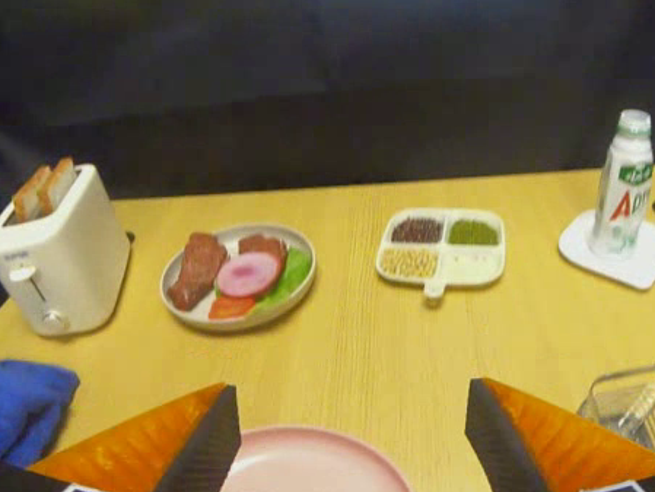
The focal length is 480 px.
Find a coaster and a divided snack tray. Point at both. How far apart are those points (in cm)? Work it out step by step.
Coaster: pixel (630, 269), depth ≈ 47.1 cm
Divided snack tray: pixel (436, 262), depth ≈ 52.0 cm
Difference in the image plane ≈ 21.9 cm
Depth difference = 52.0 - 47.1 = 4.9 cm
Straight-line distance = √(difference in the image plane² + depth difference²) = √(21.9² + 4.9²) = 22.4 cm
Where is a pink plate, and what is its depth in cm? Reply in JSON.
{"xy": [299, 463], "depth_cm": 31.9}
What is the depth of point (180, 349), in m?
0.444
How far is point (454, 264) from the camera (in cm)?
51.2
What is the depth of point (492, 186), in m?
0.668
